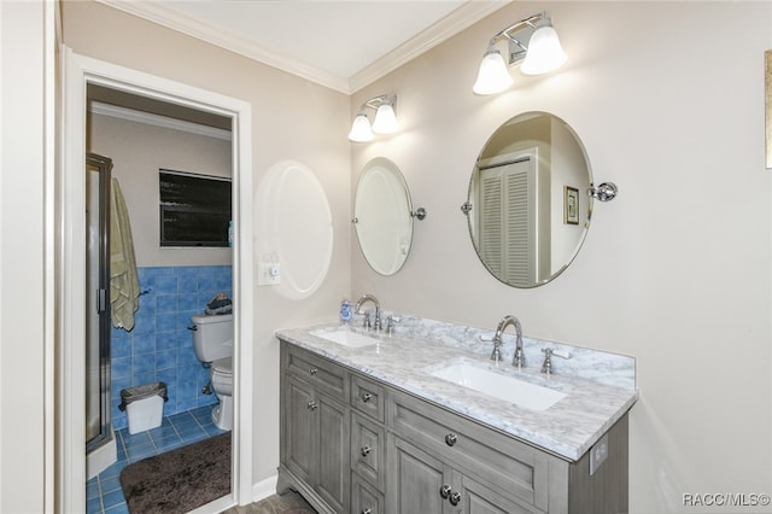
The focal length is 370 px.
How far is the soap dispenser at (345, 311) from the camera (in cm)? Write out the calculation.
Edges: (345, 298), (345, 324)
True size ~ 16.6 cm
Size in pixels = 324 - 298 = 26 px
Depth = focal length * true size / size in pixels = 370 * 16.6 / 26 = 236.2 cm
